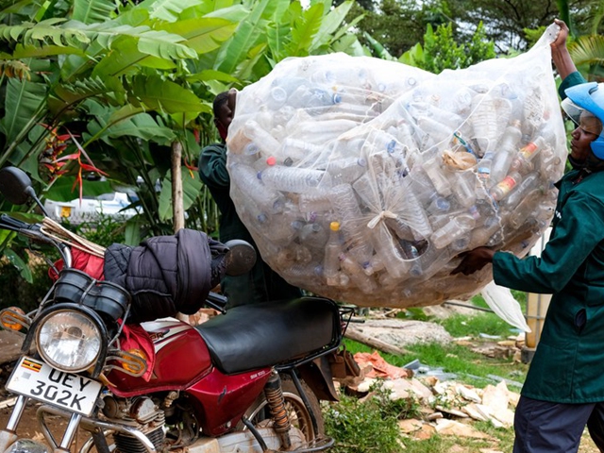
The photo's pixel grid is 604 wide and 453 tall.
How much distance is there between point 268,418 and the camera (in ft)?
12.0

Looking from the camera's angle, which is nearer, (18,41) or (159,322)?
(159,322)

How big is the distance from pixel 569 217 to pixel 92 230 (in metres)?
5.97

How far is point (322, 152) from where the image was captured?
3.08 metres

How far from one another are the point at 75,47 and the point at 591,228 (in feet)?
9.41

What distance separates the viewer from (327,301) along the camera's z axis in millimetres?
3743

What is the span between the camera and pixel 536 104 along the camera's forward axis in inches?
122

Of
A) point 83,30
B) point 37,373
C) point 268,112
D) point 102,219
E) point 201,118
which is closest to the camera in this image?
point 37,373

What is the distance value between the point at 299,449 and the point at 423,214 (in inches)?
49.0

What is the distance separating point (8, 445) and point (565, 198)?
82.5 inches

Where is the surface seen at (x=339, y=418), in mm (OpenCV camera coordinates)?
(209, 1077, 4594)

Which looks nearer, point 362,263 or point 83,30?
point 362,263

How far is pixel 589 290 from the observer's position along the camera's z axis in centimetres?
303

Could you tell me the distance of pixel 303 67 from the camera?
11.0 feet

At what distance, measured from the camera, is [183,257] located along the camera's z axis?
2760 millimetres

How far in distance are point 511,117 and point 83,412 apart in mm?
1837

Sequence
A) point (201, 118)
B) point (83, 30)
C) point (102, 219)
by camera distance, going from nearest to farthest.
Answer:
point (83, 30) < point (201, 118) < point (102, 219)

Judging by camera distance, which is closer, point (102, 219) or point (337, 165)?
point (337, 165)

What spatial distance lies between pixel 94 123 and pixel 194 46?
1378 millimetres

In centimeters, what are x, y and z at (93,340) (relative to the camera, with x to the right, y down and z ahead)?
(-65, 36, 258)

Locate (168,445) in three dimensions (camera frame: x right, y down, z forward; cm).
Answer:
(-51, 84, 316)

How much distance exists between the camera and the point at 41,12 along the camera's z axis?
17.7 ft

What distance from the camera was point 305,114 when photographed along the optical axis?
3194 mm
